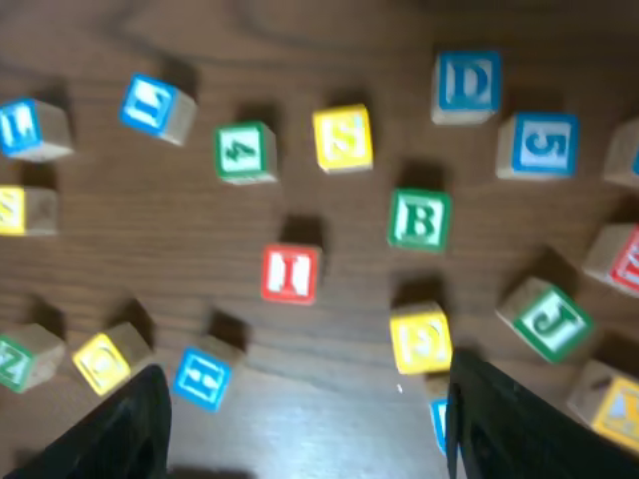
<question>Suppose the yellow cube at [341, 124] leans over sideways onto the yellow block at [637, 413]. Which side of the yellow cube at [341, 124] should be propped, right or left, camera's view?</question>
<answer>Right</answer>
<question>If a laser pointer held at the yellow cube at [341, 124] put its dot on the yellow block at [637, 413], in which direction across the image was it shining, left or right?</question>
<answer>Right</answer>
